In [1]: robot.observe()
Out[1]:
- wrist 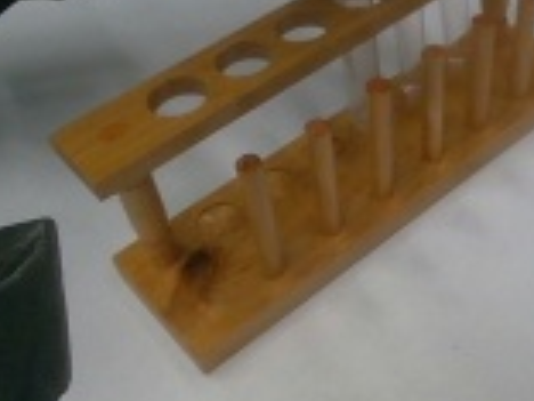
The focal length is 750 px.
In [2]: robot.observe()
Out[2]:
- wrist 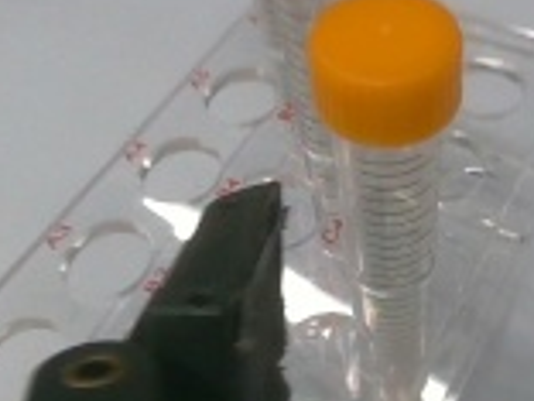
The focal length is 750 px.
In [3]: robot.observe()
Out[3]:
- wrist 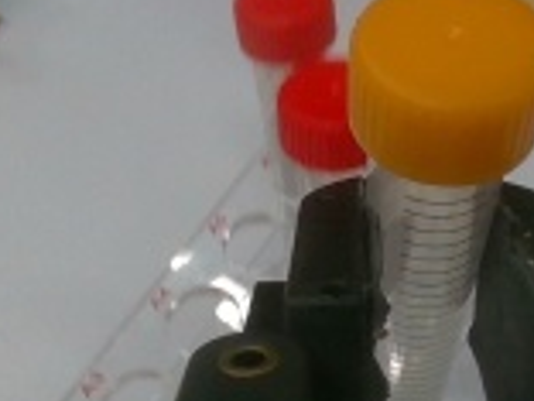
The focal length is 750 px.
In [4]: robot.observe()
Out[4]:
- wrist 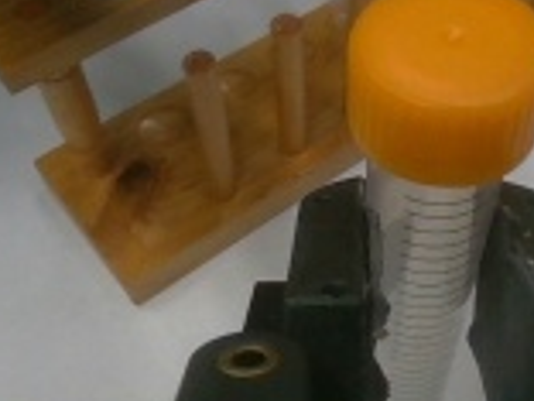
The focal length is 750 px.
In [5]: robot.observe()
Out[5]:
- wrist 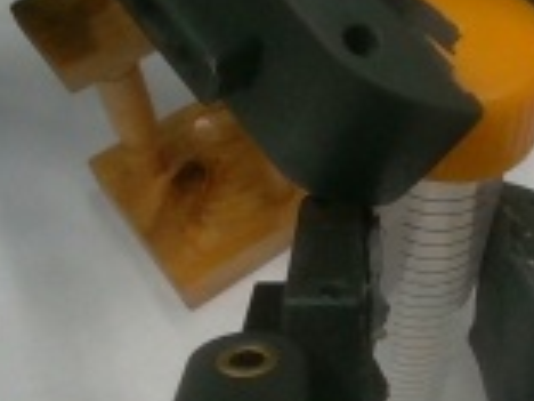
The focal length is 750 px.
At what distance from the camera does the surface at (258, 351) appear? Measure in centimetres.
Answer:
Its depth is about 7.1 centimeters.
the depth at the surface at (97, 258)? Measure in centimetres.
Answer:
26.2 centimeters from the camera.
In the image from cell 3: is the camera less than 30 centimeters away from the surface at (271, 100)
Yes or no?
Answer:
yes
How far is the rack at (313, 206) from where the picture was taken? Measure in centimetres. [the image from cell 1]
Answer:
About 32.1 centimeters.
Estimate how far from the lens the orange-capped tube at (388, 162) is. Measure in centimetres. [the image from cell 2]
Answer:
I'd say 10.3 centimeters.
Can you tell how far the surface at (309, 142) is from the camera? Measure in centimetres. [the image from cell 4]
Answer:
About 27.1 centimeters from the camera.
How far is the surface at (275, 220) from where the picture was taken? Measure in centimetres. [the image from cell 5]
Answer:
24.4 centimeters from the camera.
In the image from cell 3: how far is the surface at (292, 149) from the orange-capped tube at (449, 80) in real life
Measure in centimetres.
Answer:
roughly 7.1 centimeters
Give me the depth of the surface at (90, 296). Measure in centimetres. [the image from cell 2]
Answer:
14.3 centimeters.
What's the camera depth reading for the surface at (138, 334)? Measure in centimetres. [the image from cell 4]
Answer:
The surface at (138, 334) sits about 24.7 centimeters away.
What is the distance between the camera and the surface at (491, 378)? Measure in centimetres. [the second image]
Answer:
I'd say 19.0 centimeters.
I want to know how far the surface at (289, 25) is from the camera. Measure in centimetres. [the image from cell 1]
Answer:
The camera is 30.0 centimeters from the surface at (289, 25).
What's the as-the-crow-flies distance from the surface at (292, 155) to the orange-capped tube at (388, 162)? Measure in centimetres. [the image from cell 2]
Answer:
It comes to 5.5 centimeters.
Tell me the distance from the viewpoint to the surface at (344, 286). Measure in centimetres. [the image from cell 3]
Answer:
The depth is 7.6 centimeters.
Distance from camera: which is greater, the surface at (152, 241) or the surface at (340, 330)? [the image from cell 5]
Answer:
The surface at (152, 241), by depth.
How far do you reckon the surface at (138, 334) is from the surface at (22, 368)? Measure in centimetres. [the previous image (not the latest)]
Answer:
I'd say 3.7 centimeters.
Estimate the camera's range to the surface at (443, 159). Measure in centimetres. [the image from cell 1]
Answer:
The surface at (443, 159) sits about 32.8 centimeters away.
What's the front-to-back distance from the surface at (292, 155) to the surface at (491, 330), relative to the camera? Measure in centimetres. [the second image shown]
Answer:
About 3.7 centimeters.
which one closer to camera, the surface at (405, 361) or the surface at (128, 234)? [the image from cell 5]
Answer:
The surface at (405, 361), it seems.
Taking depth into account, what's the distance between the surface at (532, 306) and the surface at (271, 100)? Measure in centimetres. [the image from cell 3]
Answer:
Estimated: 10.1 centimeters.
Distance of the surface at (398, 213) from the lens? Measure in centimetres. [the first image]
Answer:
It's roughly 31.5 centimeters from the lens.
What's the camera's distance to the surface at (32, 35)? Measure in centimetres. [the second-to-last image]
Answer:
It's roughly 20.8 centimeters from the lens.
